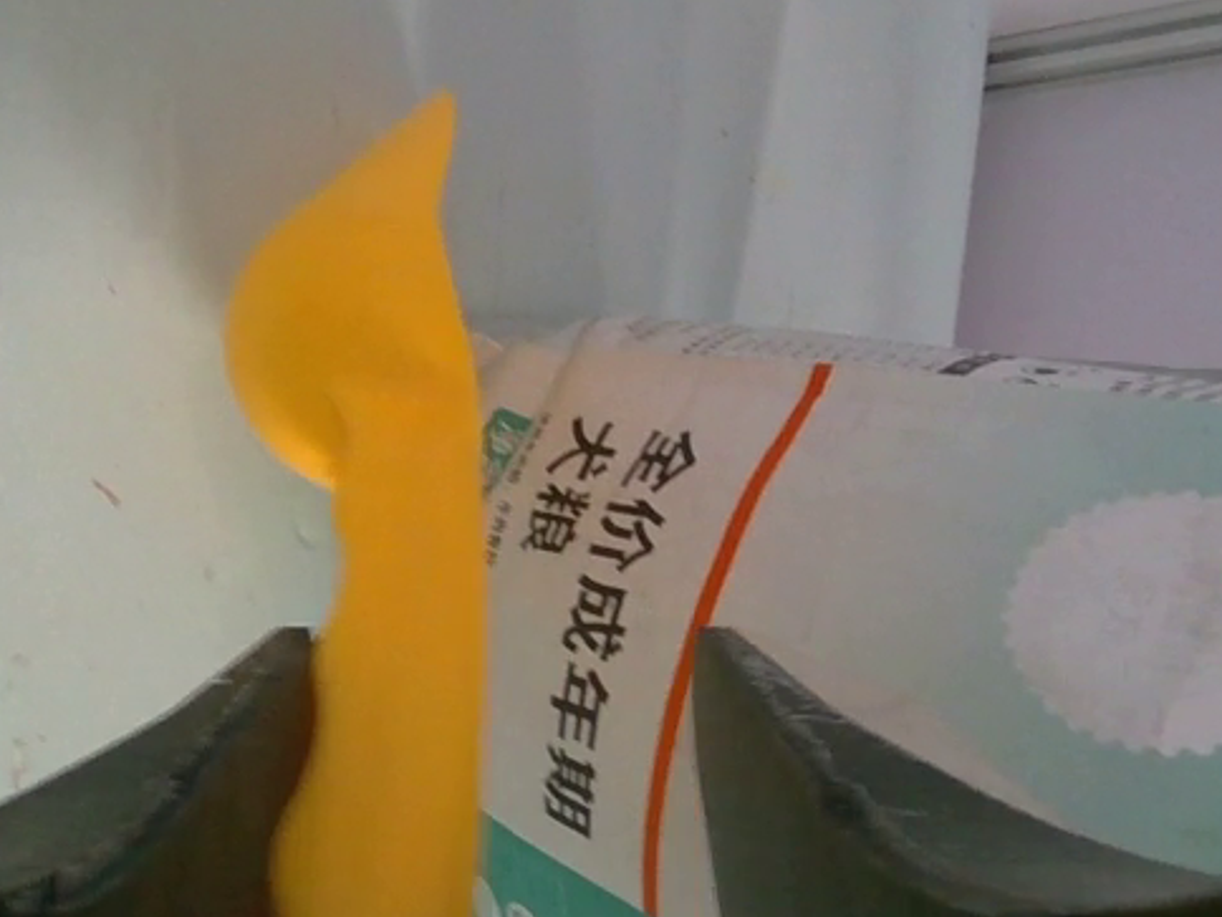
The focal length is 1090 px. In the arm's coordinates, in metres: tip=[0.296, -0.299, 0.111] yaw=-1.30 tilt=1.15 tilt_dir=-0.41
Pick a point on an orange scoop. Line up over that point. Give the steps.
Orange scoop: at (382, 551)
Going straight down, the gripper lands at: (471, 657)
Offset right in the picture ≈ -0.004 m
Offset up in the picture ≈ 0.015 m
Picture right, in the arm's axes = (cos(yaw), sin(yaw)) = (cos(-1.30), sin(-1.30)) = (0.267, -0.964)
Picture up, in the arm's axes = (-sin(yaw), cos(yaw)) = (0.964, 0.267)
Move = offset right · picture right + offset up · picture up = -0.004 · (0.267, -0.964) + 0.015 · (0.964, 0.267) = (0.013, 0.008) m
Target = tip + move = (0.296, -0.299) + (0.013, 0.008) = (0.309, -0.291) m
Length of the move = √(0.013² + 0.008²) = 0.015 m
Lined up to begin with (within 0.02 m)? 0.015 < 0.02, so yes
